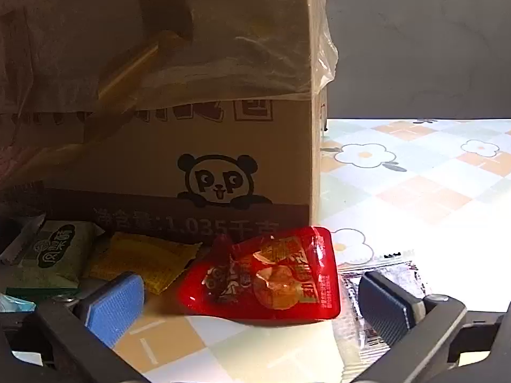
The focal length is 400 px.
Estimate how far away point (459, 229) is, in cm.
24.3
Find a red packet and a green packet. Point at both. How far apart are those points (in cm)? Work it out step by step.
Red packet: pixel (280, 275), depth ≈ 20.5 cm
Green packet: pixel (52, 261), depth ≈ 22.6 cm
Difference across the image ≈ 14.0 cm
Depth difference = 22.6 − 20.5 = 2.1 cm
Total distance = √(difference across the image² + depth difference²) = √(14.0² + 2.1²) = 14.2 cm
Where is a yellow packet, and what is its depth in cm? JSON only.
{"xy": [159, 261], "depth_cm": 23.1}
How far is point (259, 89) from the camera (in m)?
0.20
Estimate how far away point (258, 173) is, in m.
0.22
